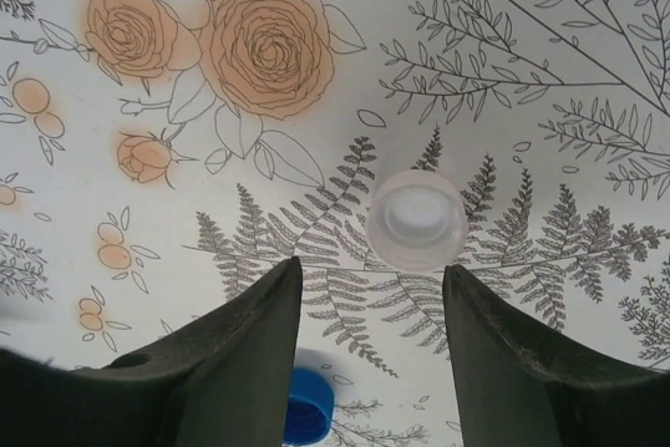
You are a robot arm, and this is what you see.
> Looking at this image, is the blue cap located at 306,404 placed to the right or the left of the white cap located at 415,219? Answer in JSON.
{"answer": "left"}
> Would the fingertips move past the white cap located at 415,219 with the gripper advancing 37 millimeters? Answer in JSON.
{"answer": true}
> The white cap located at 415,219 is the goal: which vertical direction on screen gets the blue cap located at 306,404 there? Answer in JSON.
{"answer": "up"}
